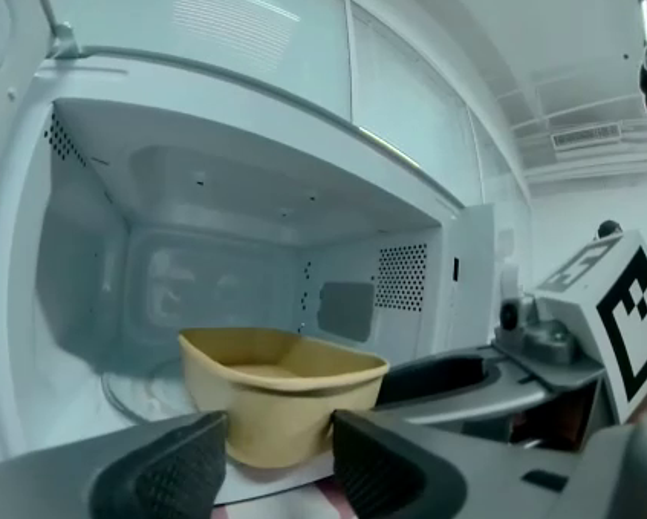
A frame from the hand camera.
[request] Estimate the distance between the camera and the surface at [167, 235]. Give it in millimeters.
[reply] about 296 mm
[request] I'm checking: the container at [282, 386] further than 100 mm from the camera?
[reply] no
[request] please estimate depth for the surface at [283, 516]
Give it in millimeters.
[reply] about 91 mm
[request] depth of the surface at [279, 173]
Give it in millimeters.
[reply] about 153 mm
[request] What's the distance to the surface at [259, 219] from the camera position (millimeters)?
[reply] about 290 mm
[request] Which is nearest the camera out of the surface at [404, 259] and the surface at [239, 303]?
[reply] the surface at [404, 259]
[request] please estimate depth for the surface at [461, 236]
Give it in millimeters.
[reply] about 222 mm
